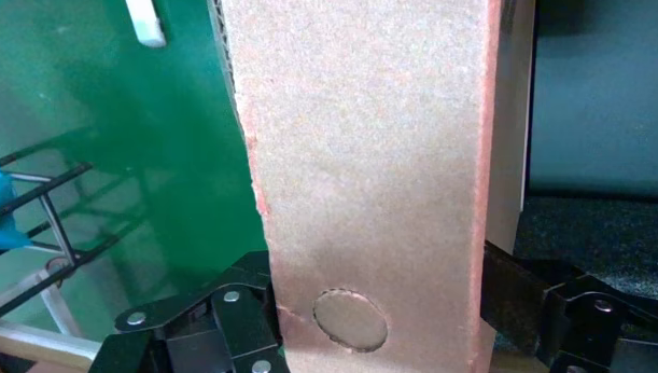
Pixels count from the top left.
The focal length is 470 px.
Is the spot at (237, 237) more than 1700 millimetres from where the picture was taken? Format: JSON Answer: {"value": false}
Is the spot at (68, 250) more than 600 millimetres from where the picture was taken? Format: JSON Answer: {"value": true}
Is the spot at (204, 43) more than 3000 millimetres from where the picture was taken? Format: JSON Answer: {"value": false}
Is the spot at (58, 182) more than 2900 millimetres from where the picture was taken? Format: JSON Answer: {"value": false}
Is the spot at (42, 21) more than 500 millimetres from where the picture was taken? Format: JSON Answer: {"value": true}
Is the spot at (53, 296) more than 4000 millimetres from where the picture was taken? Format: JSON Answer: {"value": false}
